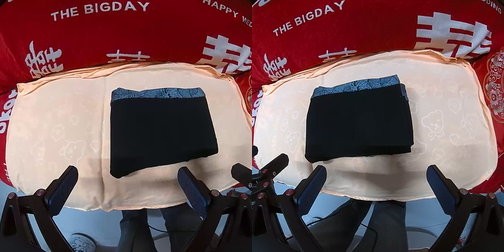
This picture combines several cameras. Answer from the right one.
Depth reading at the surface at [370, 153]?
25.8 centimetres

Estimate the distance from the camera to the surface at [471, 147].
28.6 centimetres

What is the direct line distance between the surface at [471, 147] and the surface at [384, 37]?
44.7 centimetres

How long would a straight line from the surface at [456, 124] to the surface at [399, 204] be?
36.5 centimetres

How much larger is the depth of the surface at [399, 204] than that of the surface at [456, 124]?
8.8 centimetres

